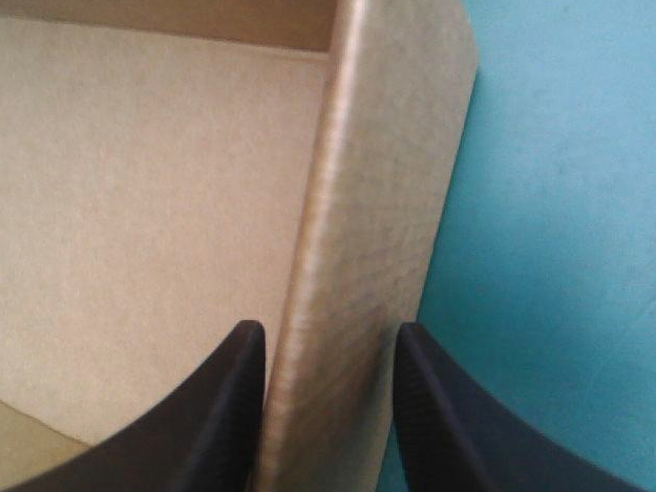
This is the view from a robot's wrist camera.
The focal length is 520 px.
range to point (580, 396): 0.155 meters
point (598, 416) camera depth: 0.154 meters
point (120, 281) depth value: 0.216 meters
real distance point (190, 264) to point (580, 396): 0.139 meters
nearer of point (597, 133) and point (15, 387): point (597, 133)
